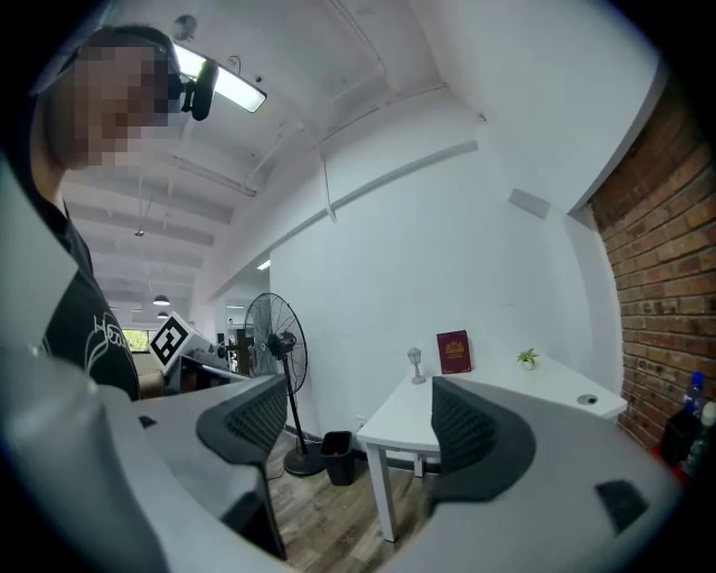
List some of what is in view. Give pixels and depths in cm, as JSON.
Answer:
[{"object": "fan", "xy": [272, 337], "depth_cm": 114.5}]

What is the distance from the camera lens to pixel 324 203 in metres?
1.379

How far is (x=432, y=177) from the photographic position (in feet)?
3.235

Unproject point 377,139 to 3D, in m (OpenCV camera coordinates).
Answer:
(0.173, -1.311, 1.188)

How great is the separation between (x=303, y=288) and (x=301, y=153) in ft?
5.665

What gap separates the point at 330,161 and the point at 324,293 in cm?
131.6

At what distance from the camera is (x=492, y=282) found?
0.764 meters

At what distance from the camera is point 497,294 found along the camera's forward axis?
2.449 ft

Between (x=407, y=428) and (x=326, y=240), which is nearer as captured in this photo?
(x=407, y=428)

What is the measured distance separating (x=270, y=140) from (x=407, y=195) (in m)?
1.873

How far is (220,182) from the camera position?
1714mm

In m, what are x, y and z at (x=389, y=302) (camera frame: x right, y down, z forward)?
(0.203, 0.086, 1.057)

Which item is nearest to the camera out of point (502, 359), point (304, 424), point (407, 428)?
point (407, 428)

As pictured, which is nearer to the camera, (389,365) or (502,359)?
(502,359)

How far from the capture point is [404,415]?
513mm

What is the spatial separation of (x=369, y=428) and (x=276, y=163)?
9.695ft

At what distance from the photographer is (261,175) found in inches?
79.75

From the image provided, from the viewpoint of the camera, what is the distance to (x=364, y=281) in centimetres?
117.1
